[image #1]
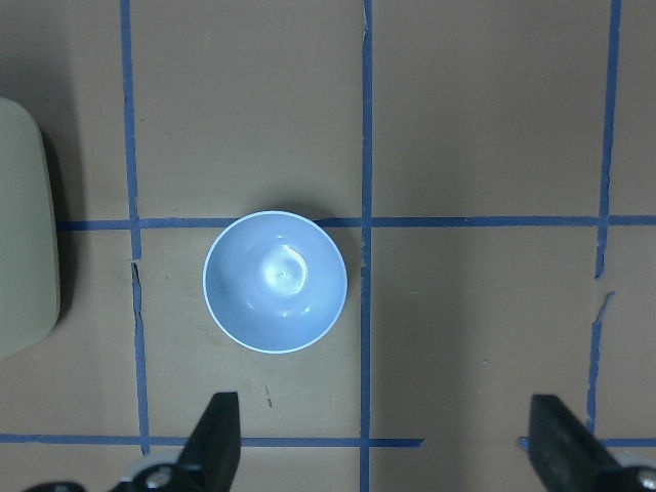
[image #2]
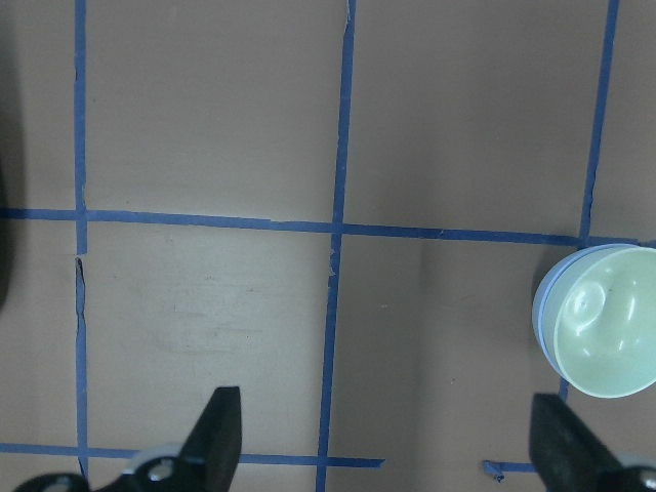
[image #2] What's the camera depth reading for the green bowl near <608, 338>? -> 462 mm
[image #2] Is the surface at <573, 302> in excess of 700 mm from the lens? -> nope
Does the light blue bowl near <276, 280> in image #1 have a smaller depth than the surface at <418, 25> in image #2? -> nope
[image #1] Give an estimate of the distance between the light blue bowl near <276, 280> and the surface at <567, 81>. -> 355 mm
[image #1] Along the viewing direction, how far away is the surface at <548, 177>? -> 483 mm
